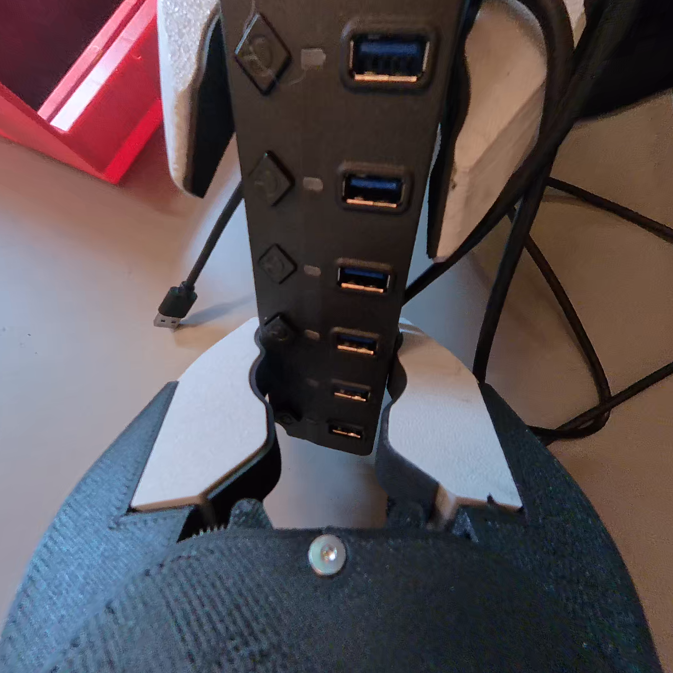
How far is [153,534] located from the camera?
5.4 centimetres

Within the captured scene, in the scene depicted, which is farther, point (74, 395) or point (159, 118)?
point (159, 118)

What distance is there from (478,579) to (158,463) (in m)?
0.065

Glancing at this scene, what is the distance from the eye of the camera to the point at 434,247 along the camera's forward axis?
0.080m

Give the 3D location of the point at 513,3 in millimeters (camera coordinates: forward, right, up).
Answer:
(67, 37, 69)

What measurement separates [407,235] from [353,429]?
7.2cm

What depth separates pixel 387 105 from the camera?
0.064 metres

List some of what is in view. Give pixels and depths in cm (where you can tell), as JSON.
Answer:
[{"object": "black hub", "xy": [332, 198], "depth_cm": 7.5}, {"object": "red bin", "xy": [61, 95]}]

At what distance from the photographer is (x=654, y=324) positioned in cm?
17.7

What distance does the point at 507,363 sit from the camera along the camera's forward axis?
0.175m

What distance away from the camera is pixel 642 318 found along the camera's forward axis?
0.178 meters

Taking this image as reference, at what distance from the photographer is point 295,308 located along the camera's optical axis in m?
0.095

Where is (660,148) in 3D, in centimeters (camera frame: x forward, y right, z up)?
(20.1, 20.3, 11.8)

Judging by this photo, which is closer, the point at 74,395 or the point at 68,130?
the point at 68,130

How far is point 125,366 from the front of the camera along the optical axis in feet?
0.604

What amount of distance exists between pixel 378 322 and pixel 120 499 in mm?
73

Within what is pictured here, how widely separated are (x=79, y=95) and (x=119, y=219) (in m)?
0.066

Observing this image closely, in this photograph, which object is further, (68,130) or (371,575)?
(68,130)
